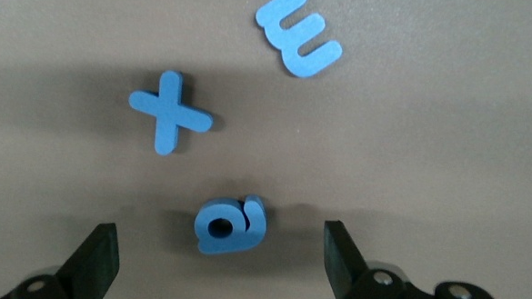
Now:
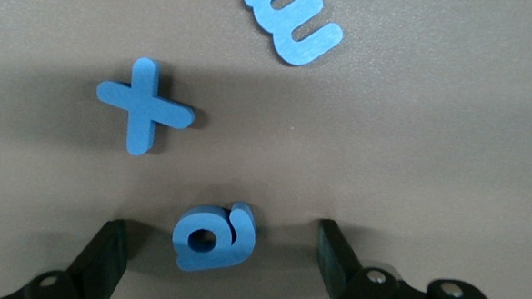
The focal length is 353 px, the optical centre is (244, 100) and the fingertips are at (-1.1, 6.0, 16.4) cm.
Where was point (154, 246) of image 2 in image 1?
[178, 232]
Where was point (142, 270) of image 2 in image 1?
[168, 251]
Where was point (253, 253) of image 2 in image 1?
[264, 237]
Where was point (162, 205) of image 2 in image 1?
[185, 197]
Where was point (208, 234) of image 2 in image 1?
[225, 222]
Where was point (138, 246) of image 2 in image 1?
[163, 230]
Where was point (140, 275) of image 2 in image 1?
[166, 256]
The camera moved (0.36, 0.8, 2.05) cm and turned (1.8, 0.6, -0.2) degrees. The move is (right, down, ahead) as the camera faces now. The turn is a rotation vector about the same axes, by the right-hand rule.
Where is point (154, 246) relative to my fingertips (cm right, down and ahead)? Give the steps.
In image 1: (178, 232)
Lens distortion: small
With the camera's turn undone = (178, 232) rotated by (-1.8, -0.6, 0.2) degrees = (173, 245)
Shift in x = 173 − 154 = 19 px
Pixels from centre = 173 − 244 = -71 px
Depth = (focal length × move right − pixels from centre × move ahead) ÷ shift = (353 × 0.36 − (-71) × 2.05) ÷ 19 = (127.08 − (-145.55)) ÷ 19 = 272.63 ÷ 19 = 14.3 cm
Right of the camera = (x − centre x) × depth ÷ focal length = (154 − 244) × 14.3 ÷ 353 = -3.6 cm
Down from the camera = (y − centre y) × depth ÷ focal length = (246 − 100) × 14.3 ÷ 353 = 5.9 cm
From the fingertips = (right, down, depth) − fingertips = (-3.6, 5.9, 14.3) − (-1.1, 6.0, 16.4) = (-2.5, -0.1, -2.1) cm
Would the fingertips close on that exact spot? maybe
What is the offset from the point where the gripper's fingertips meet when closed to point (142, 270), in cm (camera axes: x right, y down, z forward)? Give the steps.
In image 1: (168, 251)
Lens distortion: small
With the camera's turn undone = (168, 251) rotated by (-1.8, -0.6, 0.2) degrees = (162, 264)
Shift in x = 162 − 142 = 20 px
Pixels from centre = 162 − 244 = -82 px
Depth = (focal length × move right − pixels from centre × move ahead) ÷ shift = (353 × 0.36 − (-82) × 2.05) ÷ 20 = (127.08 − (-168.1)) ÷ 20 = 295.18 ÷ 20 = 14.8 cm
Right of the camera = (x − centre x) × depth ÷ focal length = (142 − 244) × 14.8 ÷ 353 = -4.3 cm
Down from the camera = (y − centre y) × depth ÷ focal length = (270 − 100) × 14.8 ÷ 353 = 7.1 cm
From the fingertips = (right, down, depth) − fingertips = (-4.3, 7.1, 14.8) − (-1.1, 6.0, 16.4) = (-3.2, 1.1, -1.6) cm
Would the fingertips close on that exact spot? maybe
